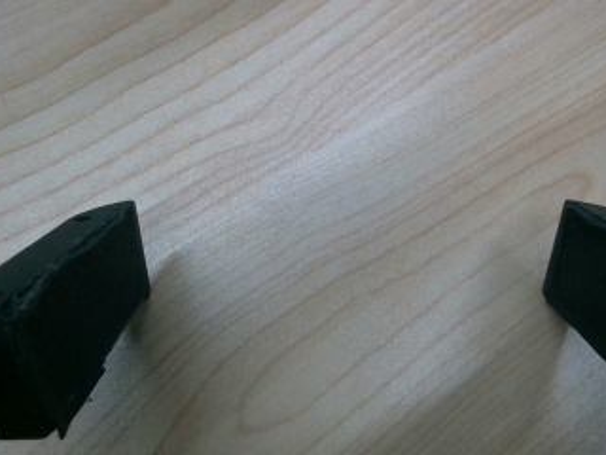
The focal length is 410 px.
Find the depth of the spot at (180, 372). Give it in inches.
The depth is 3in.
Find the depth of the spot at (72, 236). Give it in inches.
The depth is 3in.
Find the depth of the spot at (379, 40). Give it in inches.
The depth is 5in.
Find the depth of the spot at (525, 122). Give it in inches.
The depth is 4in.
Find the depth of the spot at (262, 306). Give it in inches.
The depth is 4in.
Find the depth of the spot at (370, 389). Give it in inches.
The depth is 3in.
